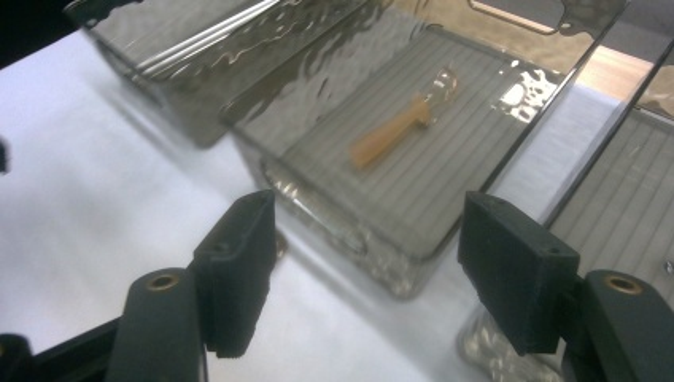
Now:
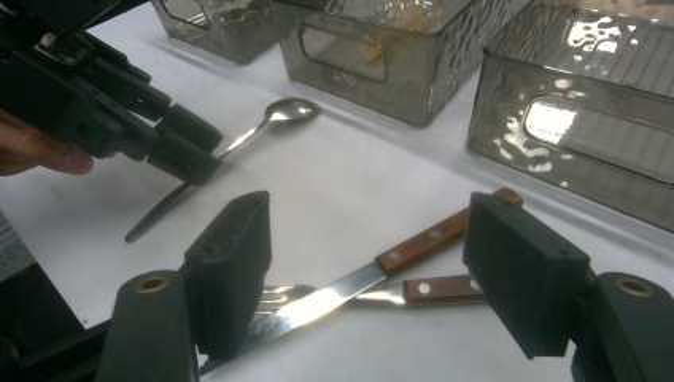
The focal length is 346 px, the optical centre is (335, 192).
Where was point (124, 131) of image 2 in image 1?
moved
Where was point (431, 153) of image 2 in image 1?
[413, 347]
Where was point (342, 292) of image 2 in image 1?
out of view
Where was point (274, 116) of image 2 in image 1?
hidden
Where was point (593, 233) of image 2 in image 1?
out of view
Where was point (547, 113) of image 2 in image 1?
hidden
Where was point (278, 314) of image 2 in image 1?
out of view
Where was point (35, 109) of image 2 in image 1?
out of view
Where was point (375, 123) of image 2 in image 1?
[352, 280]
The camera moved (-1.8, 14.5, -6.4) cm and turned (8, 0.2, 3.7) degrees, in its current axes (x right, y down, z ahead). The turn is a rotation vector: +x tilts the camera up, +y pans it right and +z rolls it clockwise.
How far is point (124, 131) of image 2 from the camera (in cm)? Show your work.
Same point in image 1: it moved, so can't triangulate
Depth ≈ 18.9 cm
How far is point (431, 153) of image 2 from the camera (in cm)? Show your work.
Same point in image 1: (413, 347)
Lens distortion: small
Without the rotation = (413, 347) rotated by (-8, -0.2, -3.7) degrees = (430, 403)
Shift in y = 403 − 153 = 250 px
Pixels from centre = 403 − 192 = 211 px
Depth = (focal length × move down − pixels from centre × move ahead) ÷ shift = (346 × 14.5 − 211 × (-6.4)) ÷ 250 = (5017 − (-1350.4)) ÷ 250 = 6367.4 ÷ 250 = 25.5 cm
